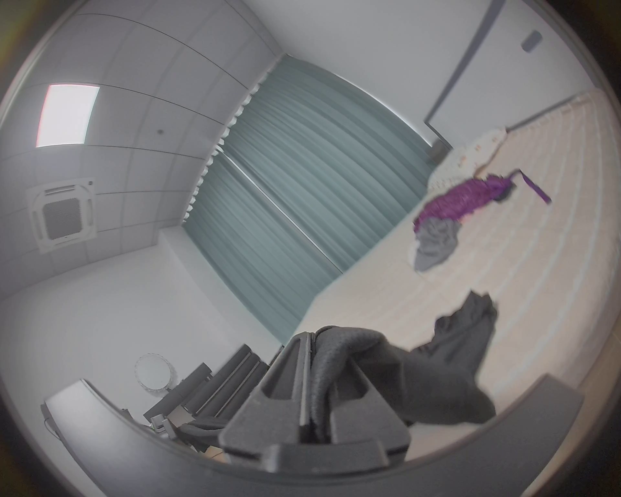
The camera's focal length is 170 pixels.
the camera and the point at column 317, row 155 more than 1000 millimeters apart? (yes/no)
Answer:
Yes.
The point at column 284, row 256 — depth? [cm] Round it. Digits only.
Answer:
214
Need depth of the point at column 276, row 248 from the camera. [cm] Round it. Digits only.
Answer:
215
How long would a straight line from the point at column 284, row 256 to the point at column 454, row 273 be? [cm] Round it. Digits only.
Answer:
191
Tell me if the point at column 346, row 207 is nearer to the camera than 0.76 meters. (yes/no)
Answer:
No.
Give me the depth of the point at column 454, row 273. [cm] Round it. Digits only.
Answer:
38
